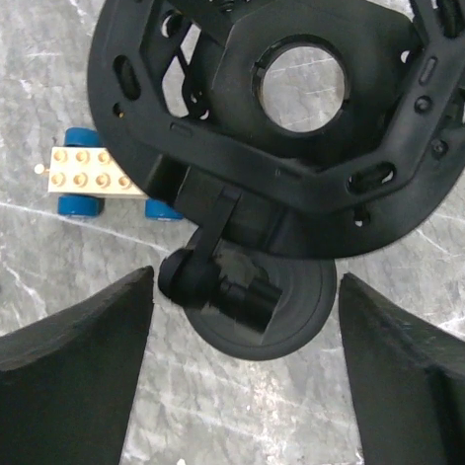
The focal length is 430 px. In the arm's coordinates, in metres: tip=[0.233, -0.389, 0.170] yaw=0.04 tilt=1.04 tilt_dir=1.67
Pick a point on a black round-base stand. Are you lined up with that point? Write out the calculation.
Black round-base stand: at (303, 277)
Going straight down, the gripper lands at: (246, 280)
Gap right in the image ≈ 0.018 m
Gap up in the image ≈ 0.006 m
Image right, in the arm's axes = (cos(yaw), sin(yaw)) = (cos(0.04), sin(0.04)) = (0.999, 0.040)
Image up, in the arm's axes = (-sin(yaw), cos(yaw)) = (-0.040, 0.999)
Move = gap right * image right + gap up * image up = 0.018 * (0.999, 0.040) + 0.006 * (-0.040, 0.999) = (0.018, 0.007) m
New position = tip + move = (0.233, -0.389) + (0.018, 0.007) = (0.251, -0.382) m
Distance to move = sqrt(0.018^2 + 0.007^2) = 0.019 m
Lined up (within 0.02 m)? 0.019 < 0.02, so yes
